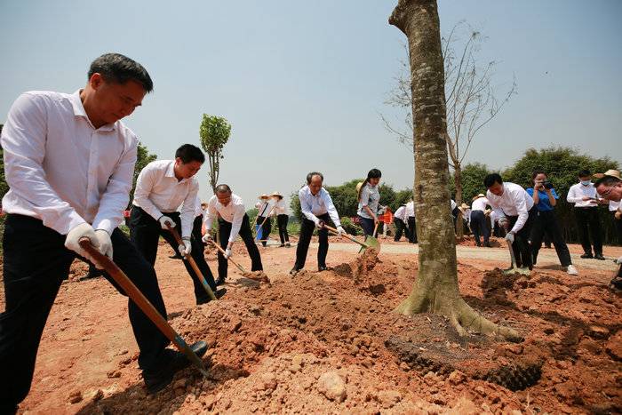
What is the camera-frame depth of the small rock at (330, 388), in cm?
179.8
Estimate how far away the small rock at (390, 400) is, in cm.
173.7
